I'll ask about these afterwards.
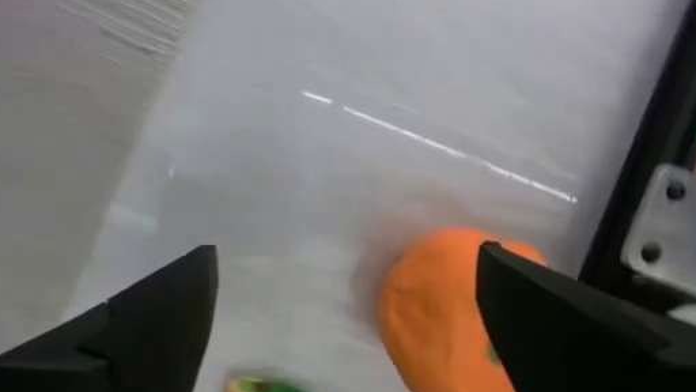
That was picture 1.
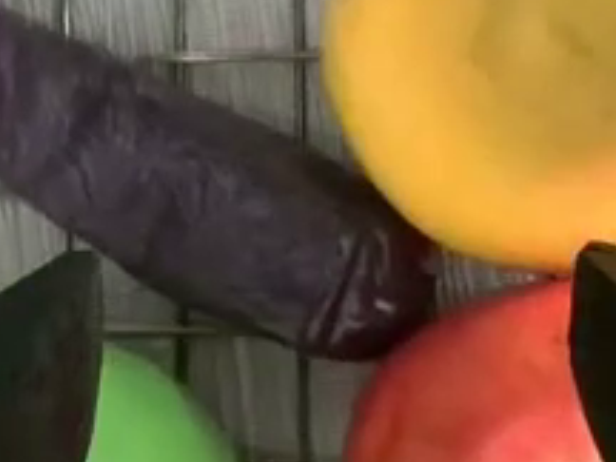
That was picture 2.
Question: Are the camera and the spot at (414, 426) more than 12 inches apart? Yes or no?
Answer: no

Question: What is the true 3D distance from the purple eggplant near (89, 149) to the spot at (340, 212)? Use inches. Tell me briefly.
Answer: 1.9 inches or so.

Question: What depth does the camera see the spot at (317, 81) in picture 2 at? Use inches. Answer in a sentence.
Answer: It's about 7.4 inches away.

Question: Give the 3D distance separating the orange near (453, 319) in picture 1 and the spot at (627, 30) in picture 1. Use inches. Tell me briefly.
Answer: Around 6.2 inches, point to point.

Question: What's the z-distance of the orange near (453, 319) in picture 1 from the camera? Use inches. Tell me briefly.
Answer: Approximately 6.5 inches.

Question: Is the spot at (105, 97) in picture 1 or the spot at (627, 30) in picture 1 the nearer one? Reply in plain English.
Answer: The spot at (105, 97) in picture 1, by the look of it.

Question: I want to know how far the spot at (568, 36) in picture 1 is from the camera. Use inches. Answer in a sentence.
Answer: It's about 8.2 inches away.

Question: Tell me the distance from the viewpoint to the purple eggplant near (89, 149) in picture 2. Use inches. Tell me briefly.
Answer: 6.7 inches.

